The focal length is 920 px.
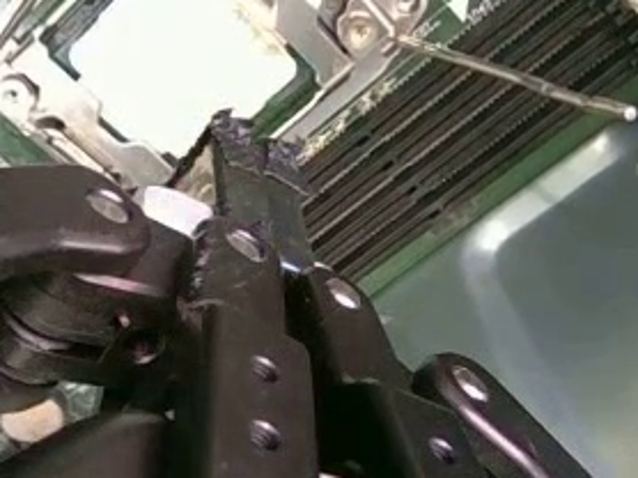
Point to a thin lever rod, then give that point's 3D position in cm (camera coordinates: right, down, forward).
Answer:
(522, 79), at (4.9, -3.9, 23.2)

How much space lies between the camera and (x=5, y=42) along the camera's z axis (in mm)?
204

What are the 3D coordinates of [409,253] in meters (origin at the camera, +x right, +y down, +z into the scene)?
(0.024, 0.004, 0.259)

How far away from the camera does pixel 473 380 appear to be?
0.121m

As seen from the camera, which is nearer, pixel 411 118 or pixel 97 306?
pixel 97 306

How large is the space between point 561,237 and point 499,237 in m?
0.018

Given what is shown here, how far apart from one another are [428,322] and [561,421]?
5.2 cm

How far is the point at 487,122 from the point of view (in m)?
0.238

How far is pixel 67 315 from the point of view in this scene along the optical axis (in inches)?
4.23

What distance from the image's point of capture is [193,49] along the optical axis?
210 millimetres

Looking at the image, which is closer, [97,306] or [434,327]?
[97,306]

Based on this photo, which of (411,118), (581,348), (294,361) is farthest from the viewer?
(411,118)

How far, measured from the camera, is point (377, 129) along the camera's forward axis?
0.765ft

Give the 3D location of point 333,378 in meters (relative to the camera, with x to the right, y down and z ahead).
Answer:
(0.001, 0.016, 0.106)

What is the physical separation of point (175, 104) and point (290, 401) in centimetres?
13.9

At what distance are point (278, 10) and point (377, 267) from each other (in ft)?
0.272

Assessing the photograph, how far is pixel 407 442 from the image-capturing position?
0.093 meters

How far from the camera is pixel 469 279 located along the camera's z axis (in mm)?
250
